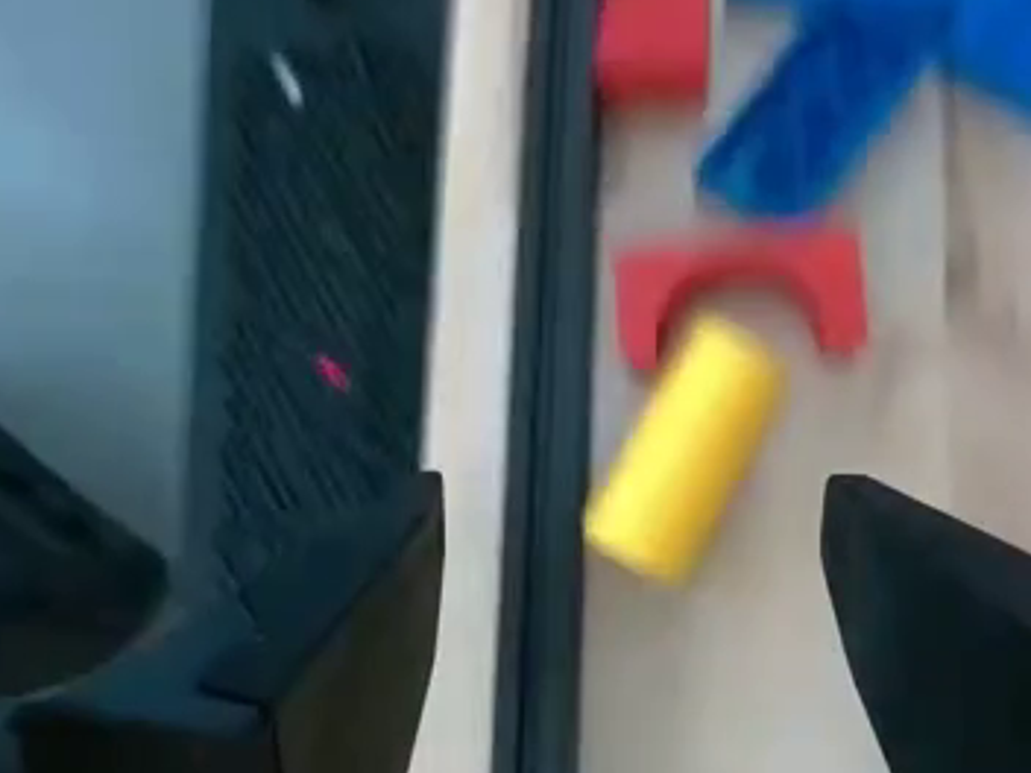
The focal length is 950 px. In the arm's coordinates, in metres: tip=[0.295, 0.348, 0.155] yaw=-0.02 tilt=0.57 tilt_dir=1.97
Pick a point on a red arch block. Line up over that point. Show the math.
Red arch block: pixel (804, 259)
Where the gripper would land: (725, 502)
Gap right in the image ≈ 0.021 m
Gap up in the image ≈ 0.058 m
Image right, in the arm's axes = (cos(yaw), sin(yaw)) = (cos(-0.02), sin(-0.02)) = (1.000, -0.020)
Image up, in the arm's axes = (-sin(yaw), cos(yaw)) = (0.020, 1.000)
Move = gap right · image right + gap up · image up = 0.021 · (1.000, -0.020) + 0.058 · (0.020, 1.000) = (0.022, 0.058) m
Target = tip + move = (0.295, 0.348) + (0.022, 0.058) = (0.317, 0.406) m
Distance to move = √(0.022² + 0.058²) = 0.062 m
Lined up before moving (within 0.02 m)? 0.062 ≥ 0.02, so no
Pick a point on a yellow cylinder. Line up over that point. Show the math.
Yellow cylinder: pixel (698, 434)
Where the gripper would land: (725, 502)
Gap right in the image ≈ -0.005 m
Gap up in the image ≈ 0.017 m
Image right, in the arm's axes = (cos(yaw), sin(yaw)) = (cos(-0.02), sin(-0.02)) = (1.000, -0.020)
Image up, in the arm's axes = (-sin(yaw), cos(yaw)) = (0.020, 1.000)
Move = gap right · image right + gap up · image up = -0.005 · (1.000, -0.020) + 0.017 · (0.020, 1.000) = (-0.005, 0.017) m
Target = tip + move = (0.295, 0.348) + (-0.005, 0.017) = (0.290, 0.365) m
Distance to move = √((-0.005)² + 0.017²) = 0.018 m
Lined up before moving (within 0.02 m)? 0.018 < 0.02, so yes
